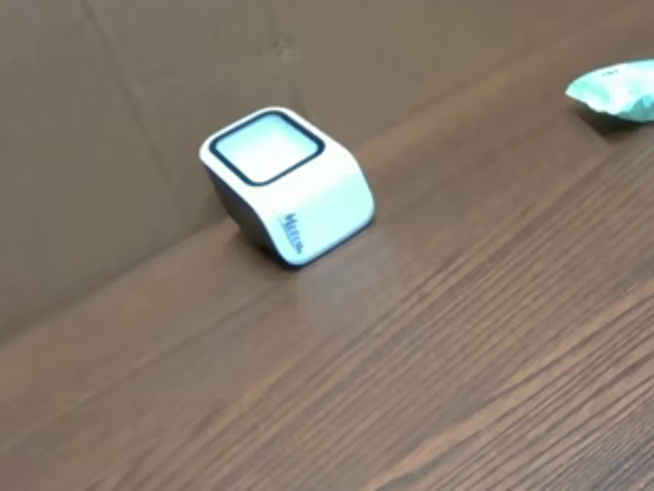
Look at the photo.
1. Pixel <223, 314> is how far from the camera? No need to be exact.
50 centimetres.
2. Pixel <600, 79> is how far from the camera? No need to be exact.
55 centimetres.
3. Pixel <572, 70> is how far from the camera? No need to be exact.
67 centimetres.
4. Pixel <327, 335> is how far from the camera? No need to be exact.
44 centimetres.
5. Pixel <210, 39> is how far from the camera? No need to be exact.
61 centimetres.
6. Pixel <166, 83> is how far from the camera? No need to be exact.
60 centimetres.
